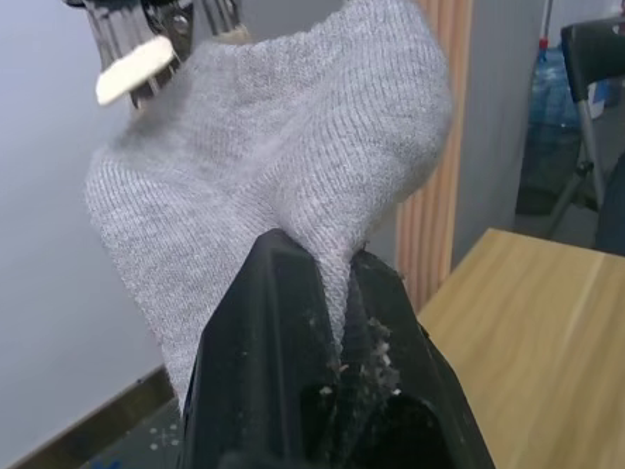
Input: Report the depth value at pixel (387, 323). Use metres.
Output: From the viewpoint of this photo, pixel (387, 323) is 0.070 metres away.
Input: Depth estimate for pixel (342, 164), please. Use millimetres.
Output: Pixel (342, 164) is at a depth of 89 millimetres.
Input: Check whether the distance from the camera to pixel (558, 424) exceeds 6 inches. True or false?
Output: True.
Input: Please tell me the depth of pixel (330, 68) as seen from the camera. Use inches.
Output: Pixel (330, 68) is at a depth of 4.3 inches.
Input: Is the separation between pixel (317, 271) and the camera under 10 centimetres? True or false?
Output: True.
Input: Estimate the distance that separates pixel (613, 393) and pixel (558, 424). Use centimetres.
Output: A straight line from pixel (613, 393) to pixel (558, 424) would be 4.0 centimetres long.
